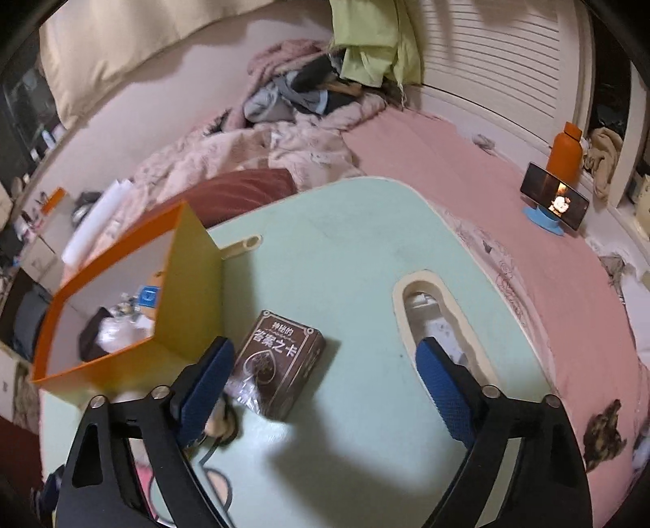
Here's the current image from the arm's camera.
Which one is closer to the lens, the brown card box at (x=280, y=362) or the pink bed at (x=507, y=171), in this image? brown card box
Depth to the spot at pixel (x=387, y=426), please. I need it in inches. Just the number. 4.4
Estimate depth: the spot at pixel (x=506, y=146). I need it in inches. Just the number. 17.9
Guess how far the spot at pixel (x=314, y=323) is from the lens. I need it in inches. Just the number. 6.2
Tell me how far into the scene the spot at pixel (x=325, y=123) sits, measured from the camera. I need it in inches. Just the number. 26.5
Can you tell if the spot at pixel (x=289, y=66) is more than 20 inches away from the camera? yep
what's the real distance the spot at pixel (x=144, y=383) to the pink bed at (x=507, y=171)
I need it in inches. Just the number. 28.6
